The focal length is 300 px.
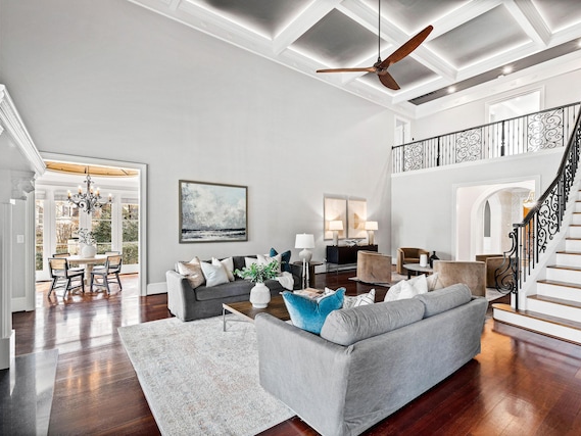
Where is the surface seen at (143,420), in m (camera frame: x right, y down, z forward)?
(-0.98, 1.34, 1.99)

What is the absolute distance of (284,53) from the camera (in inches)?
264

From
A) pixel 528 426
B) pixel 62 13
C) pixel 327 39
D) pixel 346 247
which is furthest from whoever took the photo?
pixel 346 247

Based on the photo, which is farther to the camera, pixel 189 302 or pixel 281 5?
pixel 281 5

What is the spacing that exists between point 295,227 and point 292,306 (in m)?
5.09

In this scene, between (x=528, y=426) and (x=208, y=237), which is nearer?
(x=528, y=426)

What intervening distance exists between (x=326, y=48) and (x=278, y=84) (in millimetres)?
1269

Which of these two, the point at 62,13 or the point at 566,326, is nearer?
the point at 566,326

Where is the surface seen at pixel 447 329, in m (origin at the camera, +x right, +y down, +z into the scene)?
(1.21, 0.86, 2.40)

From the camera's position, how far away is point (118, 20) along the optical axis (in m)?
4.89

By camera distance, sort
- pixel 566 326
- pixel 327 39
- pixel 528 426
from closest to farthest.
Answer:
pixel 528 426
pixel 566 326
pixel 327 39

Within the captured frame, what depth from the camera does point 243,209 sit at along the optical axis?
6.31 meters

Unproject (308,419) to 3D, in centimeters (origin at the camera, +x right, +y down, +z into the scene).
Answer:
(11, 125, 190)

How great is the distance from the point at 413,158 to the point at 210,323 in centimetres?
776

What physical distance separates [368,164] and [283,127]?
3005mm

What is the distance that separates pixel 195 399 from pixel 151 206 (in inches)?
149

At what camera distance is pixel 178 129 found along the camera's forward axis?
5.50 m

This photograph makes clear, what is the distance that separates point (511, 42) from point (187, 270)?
797 centimetres

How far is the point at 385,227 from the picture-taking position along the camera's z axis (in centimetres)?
920

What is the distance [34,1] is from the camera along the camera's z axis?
4216mm

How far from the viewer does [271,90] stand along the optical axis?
6758 mm

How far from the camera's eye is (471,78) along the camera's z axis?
7962mm

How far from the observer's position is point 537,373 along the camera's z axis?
8.90 ft
